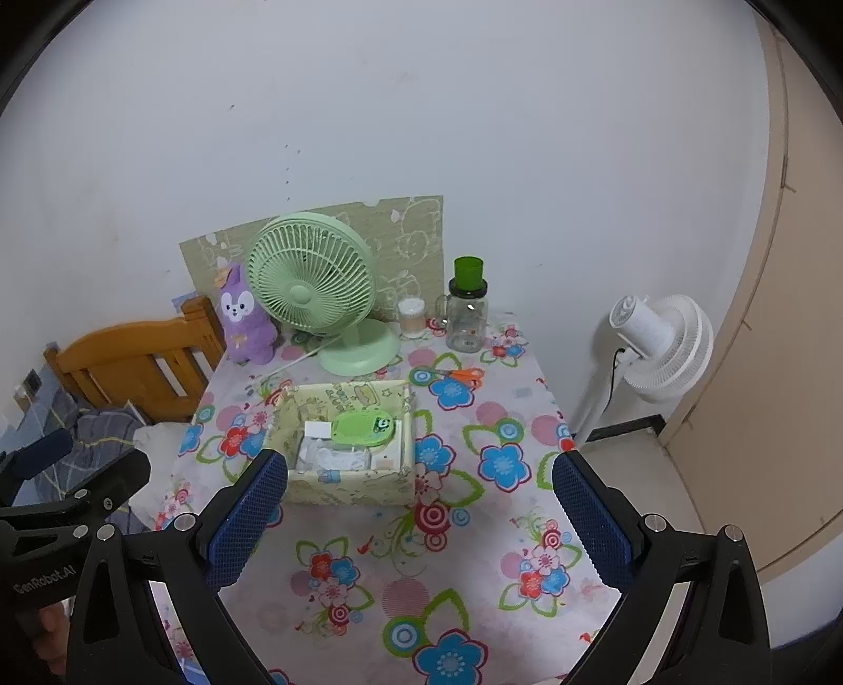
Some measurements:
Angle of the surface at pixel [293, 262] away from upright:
4 degrees
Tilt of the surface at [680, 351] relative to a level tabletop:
58 degrees
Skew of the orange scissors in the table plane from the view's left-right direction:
20 degrees
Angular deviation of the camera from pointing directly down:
52 degrees
